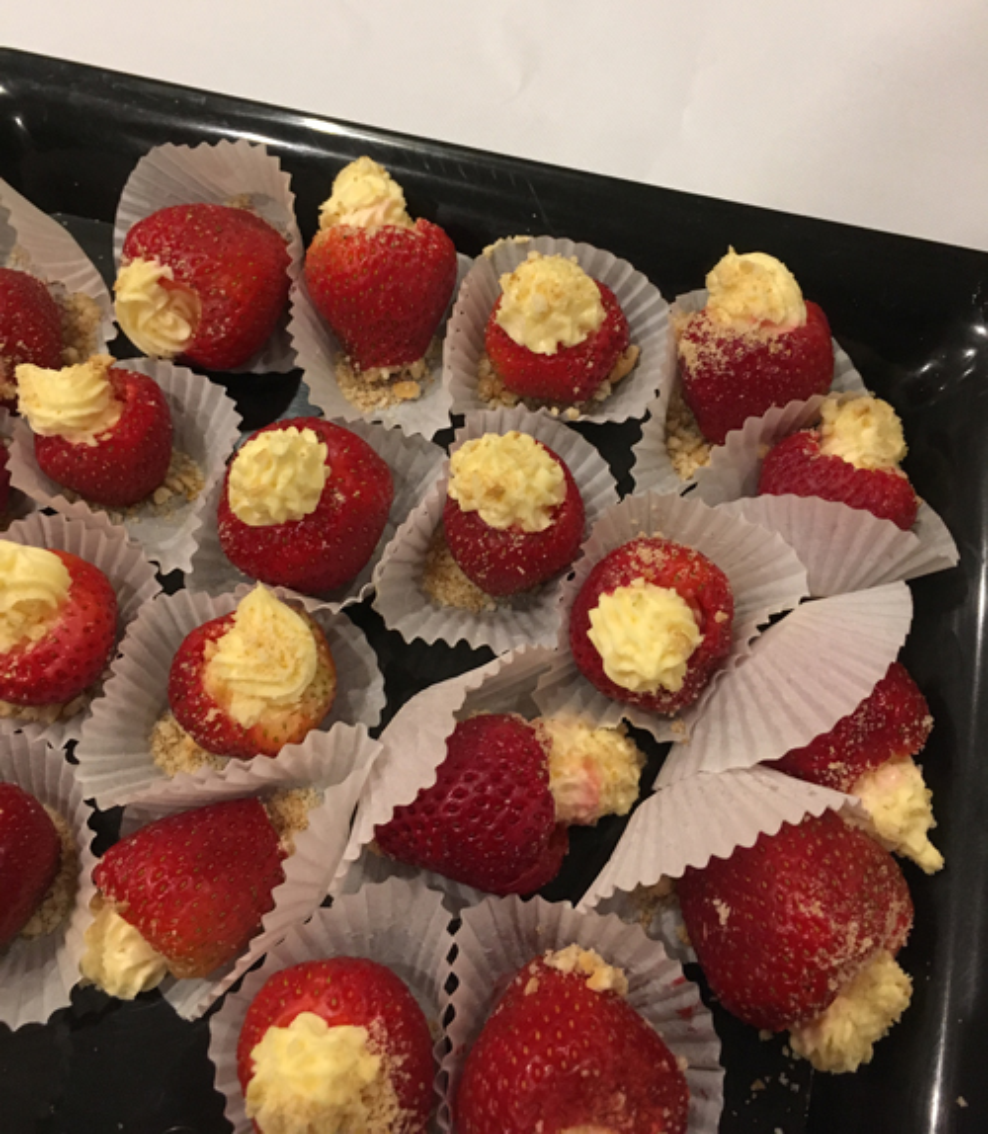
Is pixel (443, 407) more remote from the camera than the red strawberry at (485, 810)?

yep

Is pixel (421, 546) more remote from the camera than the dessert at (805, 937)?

yep

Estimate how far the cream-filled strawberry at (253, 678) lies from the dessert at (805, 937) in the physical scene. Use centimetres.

roughly 12.9 cm

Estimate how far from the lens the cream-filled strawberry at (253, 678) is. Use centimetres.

roughly 28.6 cm

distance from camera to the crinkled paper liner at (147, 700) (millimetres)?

roughly 311 mm

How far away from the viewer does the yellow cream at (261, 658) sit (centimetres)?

roughly 28.4 cm

